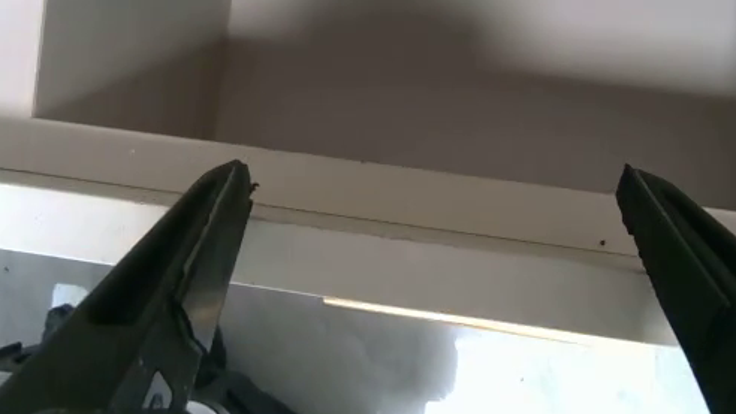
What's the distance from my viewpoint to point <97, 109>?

Point <97, 109> sits about 20.3 centimeters away.

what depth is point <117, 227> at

Estimated at 14.1 centimeters.

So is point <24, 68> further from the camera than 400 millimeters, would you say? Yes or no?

no

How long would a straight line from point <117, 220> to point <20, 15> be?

Somewhere around 9.0 centimeters.

